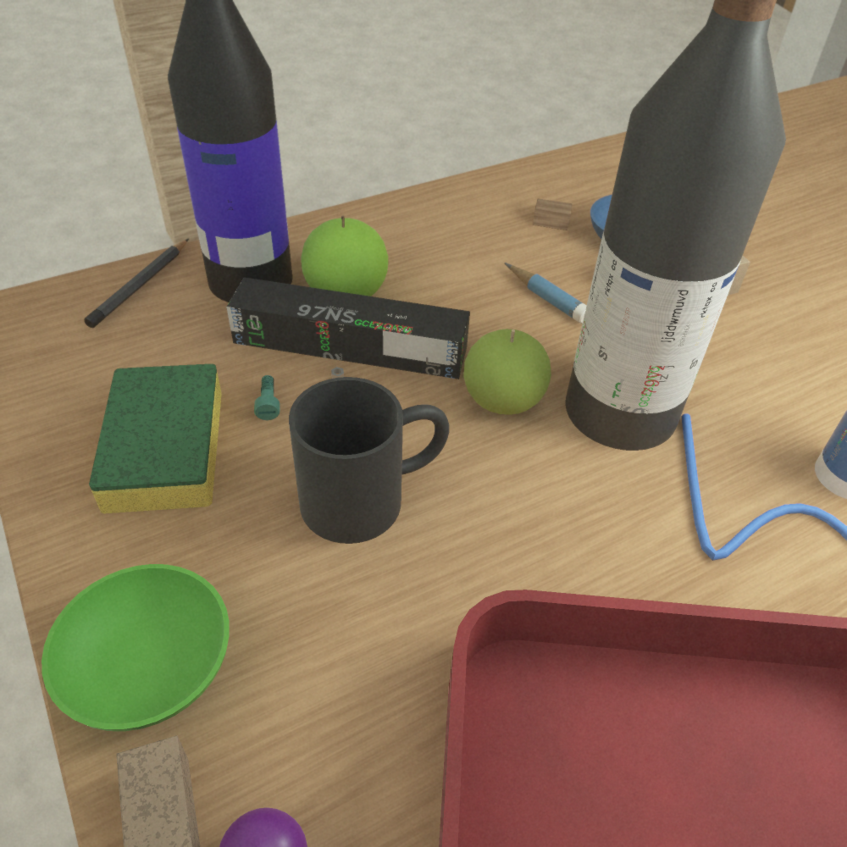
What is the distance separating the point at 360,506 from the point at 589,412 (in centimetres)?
19.4

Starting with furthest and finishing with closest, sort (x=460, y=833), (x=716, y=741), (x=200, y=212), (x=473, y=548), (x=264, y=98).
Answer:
(x=200, y=212) > (x=264, y=98) > (x=473, y=548) > (x=716, y=741) > (x=460, y=833)

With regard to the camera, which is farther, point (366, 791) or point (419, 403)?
point (419, 403)

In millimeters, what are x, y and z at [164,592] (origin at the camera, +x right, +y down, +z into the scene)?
(-158, 103, 488)

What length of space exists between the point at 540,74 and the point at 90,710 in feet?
9.065

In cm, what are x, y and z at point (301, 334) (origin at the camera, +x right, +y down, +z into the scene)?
(-9.9, -7.1, 64.5)

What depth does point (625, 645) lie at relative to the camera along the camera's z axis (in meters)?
0.480

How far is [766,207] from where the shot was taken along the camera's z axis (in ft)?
2.778

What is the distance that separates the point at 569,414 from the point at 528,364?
6.5cm

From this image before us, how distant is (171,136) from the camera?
1.779 m

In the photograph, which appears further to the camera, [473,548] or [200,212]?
[200,212]

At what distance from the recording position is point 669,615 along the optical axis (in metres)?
0.452

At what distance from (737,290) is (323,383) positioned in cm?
42.8

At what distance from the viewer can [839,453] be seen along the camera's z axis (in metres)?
0.560

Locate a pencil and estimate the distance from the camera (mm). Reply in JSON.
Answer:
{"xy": [133, 285], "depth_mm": 703}

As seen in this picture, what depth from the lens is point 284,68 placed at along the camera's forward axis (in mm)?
2734

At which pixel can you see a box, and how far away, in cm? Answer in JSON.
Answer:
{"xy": [349, 327], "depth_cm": 62.9}

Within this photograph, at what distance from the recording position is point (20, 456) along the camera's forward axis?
57.5 cm

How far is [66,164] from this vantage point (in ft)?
7.365
